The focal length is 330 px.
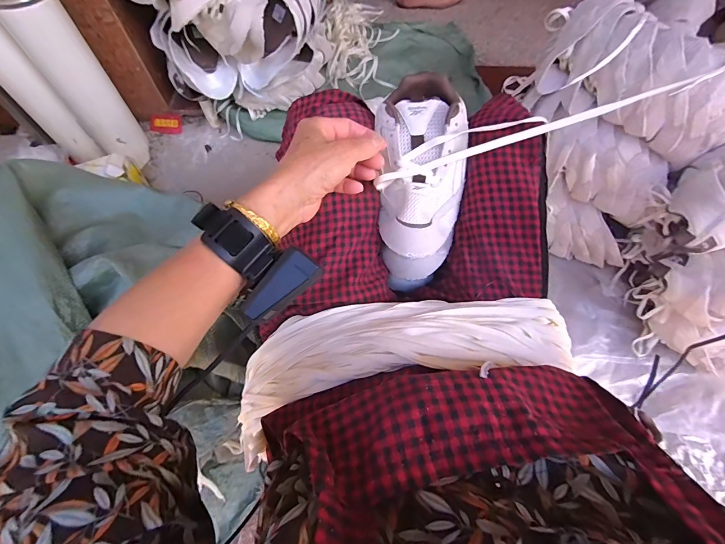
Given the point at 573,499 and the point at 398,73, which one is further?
the point at 398,73

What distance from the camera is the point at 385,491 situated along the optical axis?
19.0cm

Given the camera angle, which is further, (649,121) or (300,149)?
(649,121)

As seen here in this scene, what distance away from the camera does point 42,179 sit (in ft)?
2.061

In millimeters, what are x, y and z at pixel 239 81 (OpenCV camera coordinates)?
(-293, -454, 792)

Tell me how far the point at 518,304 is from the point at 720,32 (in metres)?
1.539

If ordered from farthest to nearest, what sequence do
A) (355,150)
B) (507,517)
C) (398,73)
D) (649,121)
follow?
(398,73), (649,121), (355,150), (507,517)

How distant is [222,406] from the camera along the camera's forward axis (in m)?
0.487

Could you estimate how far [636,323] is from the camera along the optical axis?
29.84 inches

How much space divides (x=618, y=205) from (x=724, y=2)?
1177 mm

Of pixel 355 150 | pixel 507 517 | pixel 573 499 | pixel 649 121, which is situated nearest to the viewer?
pixel 507 517

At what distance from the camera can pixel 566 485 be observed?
0.664 feet

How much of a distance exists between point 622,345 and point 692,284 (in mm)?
204

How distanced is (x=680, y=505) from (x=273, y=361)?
33.6 cm

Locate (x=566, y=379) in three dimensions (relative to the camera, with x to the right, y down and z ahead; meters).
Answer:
(0.168, 0.088, 0.273)

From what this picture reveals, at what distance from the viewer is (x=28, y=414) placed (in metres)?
0.195

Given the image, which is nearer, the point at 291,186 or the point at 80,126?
the point at 291,186

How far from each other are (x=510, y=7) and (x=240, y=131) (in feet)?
3.505

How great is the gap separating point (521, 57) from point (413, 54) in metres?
0.359

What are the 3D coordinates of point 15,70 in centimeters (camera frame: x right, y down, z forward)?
(-73.5, -42.6, 70.4)

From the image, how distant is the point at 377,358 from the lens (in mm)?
317

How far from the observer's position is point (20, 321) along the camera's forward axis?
0.504 meters

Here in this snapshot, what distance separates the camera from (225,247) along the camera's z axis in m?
0.250
